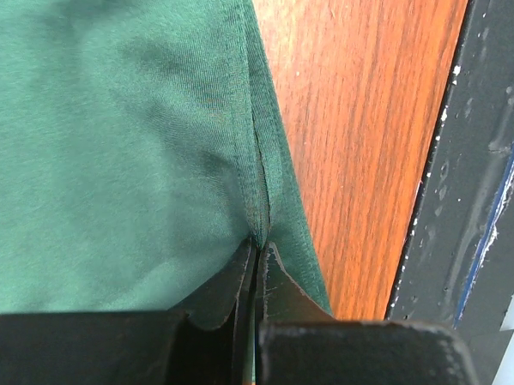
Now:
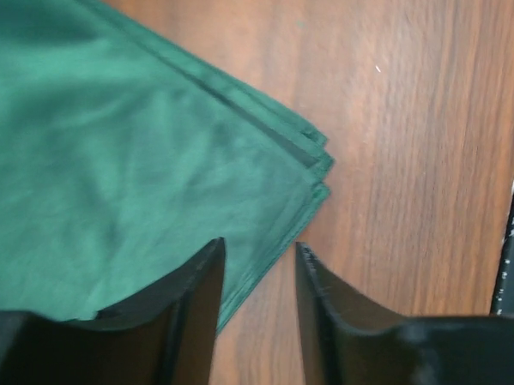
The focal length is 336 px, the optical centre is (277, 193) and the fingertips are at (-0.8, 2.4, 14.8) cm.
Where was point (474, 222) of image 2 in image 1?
[383, 228]
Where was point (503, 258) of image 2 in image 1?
[403, 254]
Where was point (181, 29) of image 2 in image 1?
out of view
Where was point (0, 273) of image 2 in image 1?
out of view
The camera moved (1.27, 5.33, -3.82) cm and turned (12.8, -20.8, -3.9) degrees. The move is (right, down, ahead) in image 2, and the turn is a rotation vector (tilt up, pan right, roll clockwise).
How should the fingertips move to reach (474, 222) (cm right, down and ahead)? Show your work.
Same point in image 1: (383, 228)
Lens distortion: small
With the camera's turn undone = (383, 228) rotated by (-12.8, 20.8, 3.9) degrees = (549, 339)
Parallax in y = 339 - 222 = 117 px
Pixels from centre = 339 - 193 = 146 px
Depth = (focal length × move down - pixels from centre × move ahead) / parallax = (336 × 5.33 - 146 × (-3.82)) / 117 = (1790.88 - (-557.72)) / 117 = 2348.6 / 117 = 20.1 cm
Right of the camera ≈ 12.0 cm
Down from the camera ≈ 1.8 cm
Offset = (right, down, depth) - fingertips = (12.0, 1.8, 20.1) - (-0.8, 2.4, 14.8) = (12.8, -0.6, 5.3) cm
Would closing now pinch that exact spot? no
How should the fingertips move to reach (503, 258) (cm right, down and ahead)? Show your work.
Same point in image 1: (403, 254)
Lens distortion: small
With the camera's turn undone = (403, 254) rotated by (-12.8, 20.8, 3.9) degrees = (584, 382)
Parallax in y = 382 - 258 = 124 px
Pixels from centre = 382 - 193 = 189 px
Depth = (focal length × move down - pixels from centre × move ahead) / parallax = (336 × 5.33 - 189 × (-3.82)) / 124 = (1790.88 - (-721.98)) / 124 = 2512.86 / 124 = 20.3 cm
Right of the camera ≈ 13.9 cm
Down from the camera ≈ 4.0 cm
Offset = (right, down, depth) - fingertips = (13.9, 4.0, 20.3) - (-0.8, 2.4, 14.8) = (14.7, 1.6, 5.5) cm
Would closing now pinch that exact spot? no
